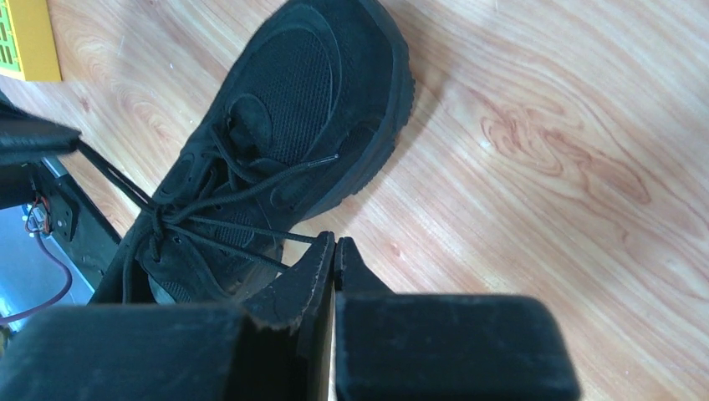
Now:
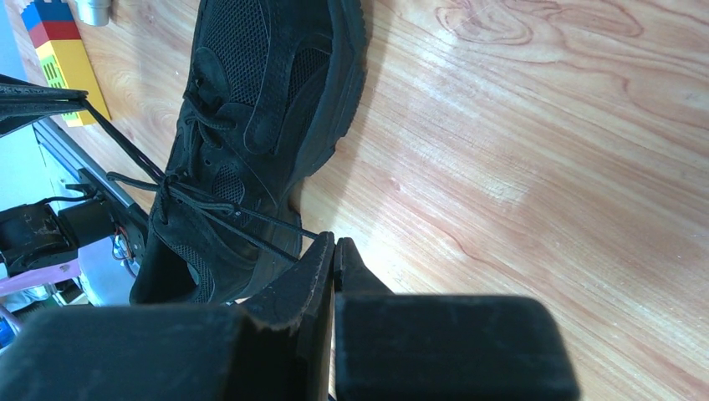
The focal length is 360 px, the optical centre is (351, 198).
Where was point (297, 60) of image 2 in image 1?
[350, 136]
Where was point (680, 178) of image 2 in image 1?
[644, 316]
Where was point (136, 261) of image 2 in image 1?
[53, 235]
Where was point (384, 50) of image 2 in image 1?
[419, 132]
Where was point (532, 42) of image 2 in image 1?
[560, 176]
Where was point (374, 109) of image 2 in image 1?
[393, 178]
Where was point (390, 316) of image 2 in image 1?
on the gripper
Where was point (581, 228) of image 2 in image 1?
hidden
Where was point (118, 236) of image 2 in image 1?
[36, 205]
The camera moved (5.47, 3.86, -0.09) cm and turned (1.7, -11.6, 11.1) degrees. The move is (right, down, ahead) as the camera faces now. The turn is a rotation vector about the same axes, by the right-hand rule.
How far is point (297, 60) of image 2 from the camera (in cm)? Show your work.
Match in image 1: (350, 136)
Lens distortion: small
Without the rotation = (350, 136) rotated by (-1.7, 11.6, -11.1) degrees = (412, 140)
Shift in x = 412 - 297 = 115 px
Pixels from centre = 412 - 351 = 61 px
Depth = (focal length * move right - pixels from centre * move ahead) / shift = (360 * 5.47 - 61 * (-0.09)) / 115 = (1969.2 - (-5.49)) / 115 = 1974.69 / 115 = 17.2 cm
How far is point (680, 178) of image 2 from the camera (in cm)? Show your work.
Match in image 1: (644, 316)
Lens distortion: small
Without the rotation = (644, 316) rotated by (-1.7, 11.6, -11.1) degrees = (820, 276)
Shift in x = 820 - 680 = 140 px
Pixels from centre = 820 - 351 = 469 px
Depth = (focal length * move right - pixels from centre * move ahead) / shift = (360 * 5.47 - 469 * (-0.09)) / 140 = (1969.2 - (-42.21)) / 140 = 2011.41 / 140 = 14.4 cm
